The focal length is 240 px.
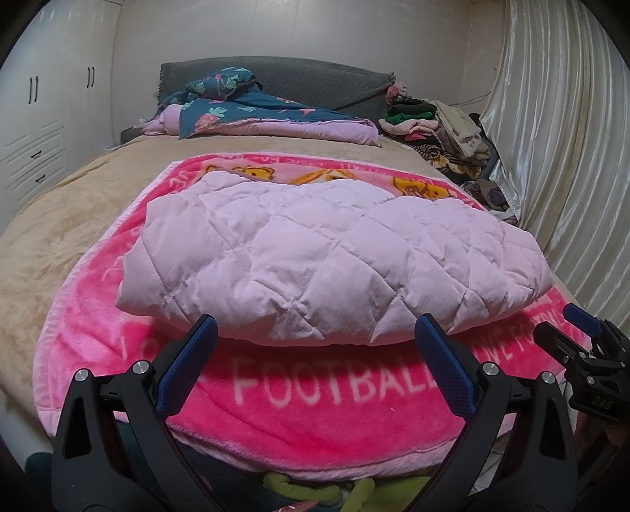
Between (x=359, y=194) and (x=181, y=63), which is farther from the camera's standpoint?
(x=181, y=63)

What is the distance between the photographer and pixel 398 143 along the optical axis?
1636 mm

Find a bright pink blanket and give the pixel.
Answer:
[315, 398]

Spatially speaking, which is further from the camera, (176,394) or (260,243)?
(260,243)

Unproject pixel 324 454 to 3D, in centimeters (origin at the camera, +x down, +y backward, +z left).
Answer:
(18.2, -15.9, -1.0)

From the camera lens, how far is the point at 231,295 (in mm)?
184

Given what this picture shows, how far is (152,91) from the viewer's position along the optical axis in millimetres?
1580

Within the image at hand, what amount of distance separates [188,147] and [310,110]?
78.3 cm

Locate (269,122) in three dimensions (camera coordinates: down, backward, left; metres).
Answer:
(-0.707, -1.194, 0.245)

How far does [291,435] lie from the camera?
0.174m

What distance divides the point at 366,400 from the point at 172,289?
0.215 meters

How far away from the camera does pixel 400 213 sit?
0.281 meters

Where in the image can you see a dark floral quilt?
(252,114)

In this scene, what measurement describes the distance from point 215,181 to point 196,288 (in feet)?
0.666

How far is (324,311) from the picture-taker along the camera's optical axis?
0.596 ft

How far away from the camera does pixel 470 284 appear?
224mm

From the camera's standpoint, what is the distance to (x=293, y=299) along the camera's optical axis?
7.13 inches

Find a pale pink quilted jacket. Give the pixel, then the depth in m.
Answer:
(323, 256), 0.204 m

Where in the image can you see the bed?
(67, 221)

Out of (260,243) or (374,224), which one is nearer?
(260,243)

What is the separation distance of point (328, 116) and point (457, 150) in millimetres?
1054
